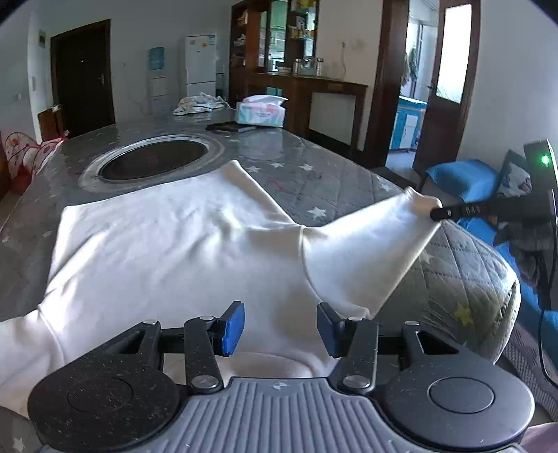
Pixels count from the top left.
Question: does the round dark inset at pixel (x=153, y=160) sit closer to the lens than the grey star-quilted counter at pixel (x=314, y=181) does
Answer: No

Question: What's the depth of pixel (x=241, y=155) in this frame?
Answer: 46.6 cm

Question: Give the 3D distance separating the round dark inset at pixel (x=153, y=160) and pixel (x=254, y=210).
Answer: 30.2 cm

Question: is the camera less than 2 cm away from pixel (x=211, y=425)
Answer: No

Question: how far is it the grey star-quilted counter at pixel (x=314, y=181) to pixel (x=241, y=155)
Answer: 16.3 cm

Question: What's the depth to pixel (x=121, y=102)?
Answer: 314.7 cm

